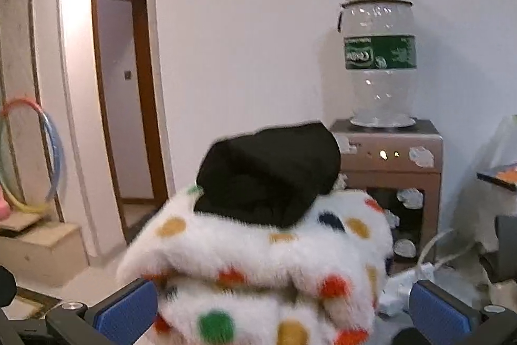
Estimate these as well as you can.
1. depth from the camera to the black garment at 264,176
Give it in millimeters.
Around 408 millimeters.
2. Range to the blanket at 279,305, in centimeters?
Around 38.2 centimeters.
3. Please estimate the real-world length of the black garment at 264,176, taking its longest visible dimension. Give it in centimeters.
Around 16.4 centimeters.
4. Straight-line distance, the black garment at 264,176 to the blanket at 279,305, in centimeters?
Around 13.3 centimeters.
